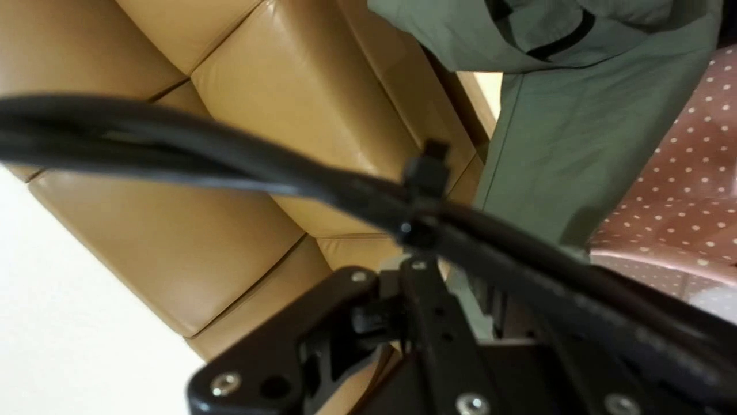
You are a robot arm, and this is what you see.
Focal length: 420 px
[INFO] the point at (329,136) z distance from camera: 94.4 cm.
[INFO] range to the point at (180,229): 113.1 cm.
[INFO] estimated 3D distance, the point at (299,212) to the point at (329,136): 37.0 cm.
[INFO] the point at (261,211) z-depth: 125.8 cm.
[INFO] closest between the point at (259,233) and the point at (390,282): The point at (390,282).
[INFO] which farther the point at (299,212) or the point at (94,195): The point at (299,212).
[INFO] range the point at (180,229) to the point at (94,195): 21.3 cm.
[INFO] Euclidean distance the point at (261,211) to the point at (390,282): 117.8 cm.
